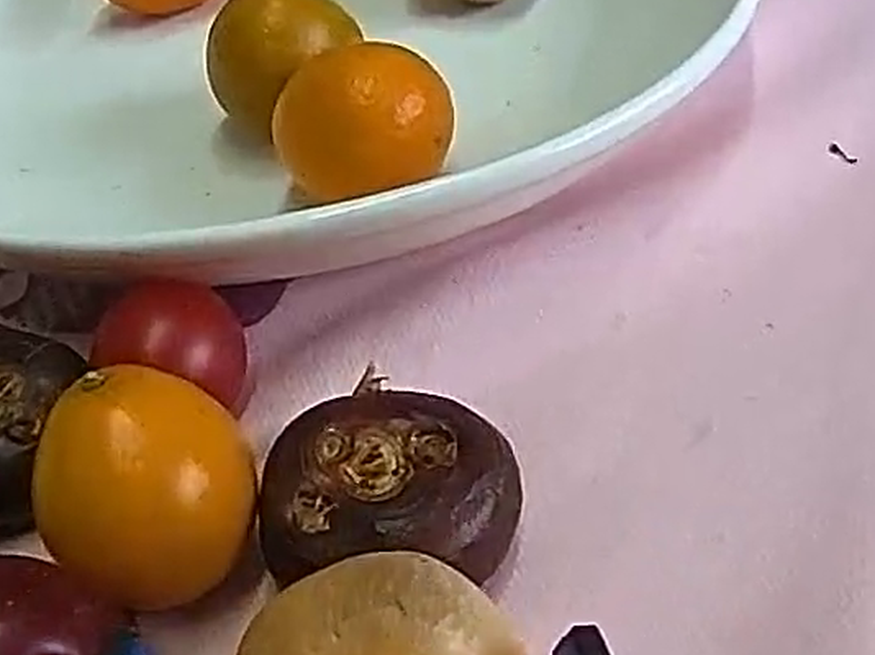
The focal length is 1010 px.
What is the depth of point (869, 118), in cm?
22.3
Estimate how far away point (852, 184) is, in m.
0.21
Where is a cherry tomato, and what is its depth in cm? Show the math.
Pixel: (174, 326)
Edge pixels: (107, 312), (246, 357)
Size in pixels = √((246 - 107)² + (357 - 312)²) = 146 px
Physical size ≈ 2.7 cm
Distance = focal length · physical size / size in pixels = 1010 · 2.7 / 146 = 18.7 cm
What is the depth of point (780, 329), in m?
0.18
